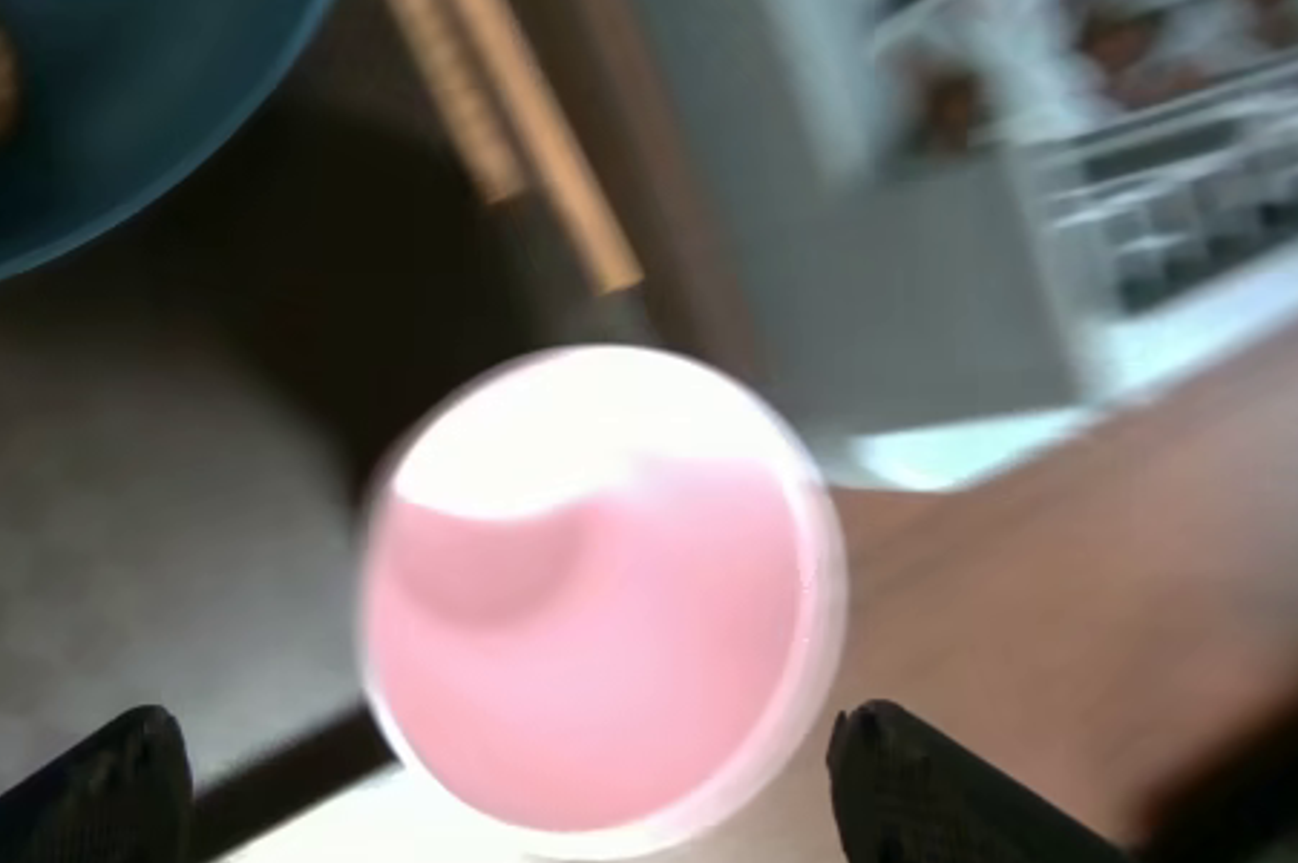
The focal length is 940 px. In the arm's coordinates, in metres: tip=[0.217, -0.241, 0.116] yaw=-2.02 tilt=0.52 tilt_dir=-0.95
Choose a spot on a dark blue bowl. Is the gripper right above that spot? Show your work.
Dark blue bowl: at (156, 1)
Spot straight below the gripper: (364, 565)
Gap right in the picture ≈ -0.047 m
Gap up in the picture ≈ 0.122 m
Picture right, in the arm's axes = (cos(yaw), sin(yaw)) = (cos(-2.02), sin(-2.02)) = (-0.434, -0.901)
Picture up, in the arm's axes = (-sin(yaw), cos(yaw)) = (0.901, -0.434)
Move = gap right · picture right + gap up · picture up = -0.047 · (-0.434, -0.901) + 0.122 · (0.901, -0.434) = (0.130, -0.011) m
New position = tip + move = (0.217, -0.241) + (0.130, -0.011) = (0.347, -0.252) m
Length of the move = √(0.130² + (-0.011)²) = 0.130 m
Lined up (within 0.02 m)? 0.130 ≥ 0.02, so no
